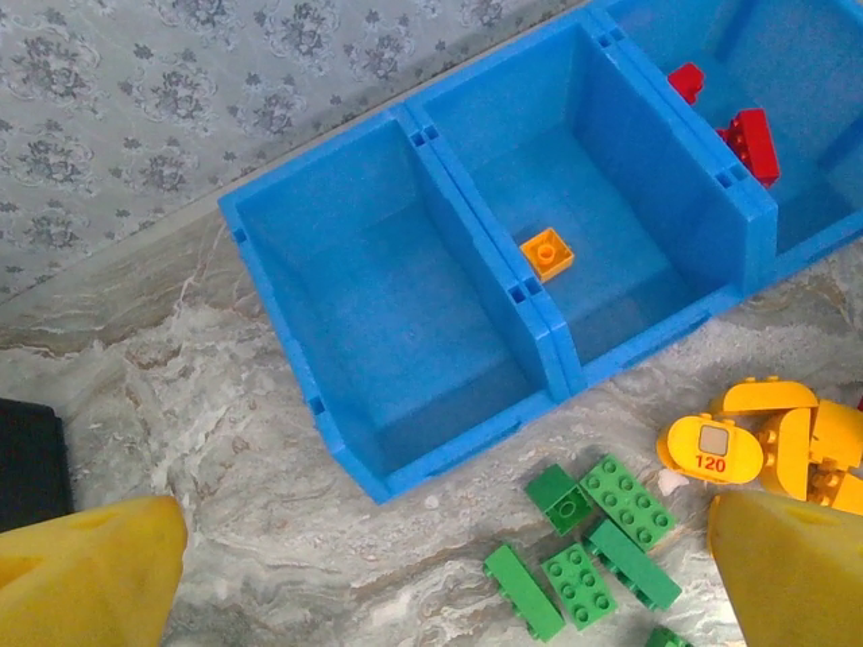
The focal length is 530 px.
Q1. Suppose the single orange brick at <548, 252> is slid to the right in the camera's view while the gripper stays still. Relative to the gripper, is the single orange brick at <548, 252> moving away from it or toward it?
A1. Away from it

Q2. Which side of centre would the rounded yellow brick at <711, 448> appear on in a copy of this photo wrongly mirrored left-to-right once, left or right?
A2. Left

Q3. Is the rounded yellow brick at <711, 448> farther from the left or right edge of the photo?
A3. Left

